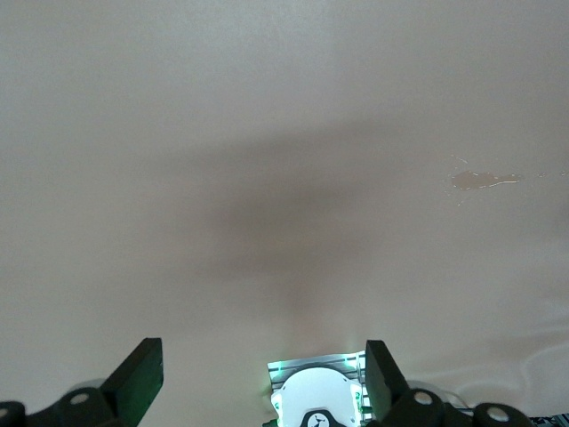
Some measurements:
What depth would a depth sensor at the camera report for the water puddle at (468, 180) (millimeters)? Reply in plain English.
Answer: It's roughly 540 millimeters from the lens.
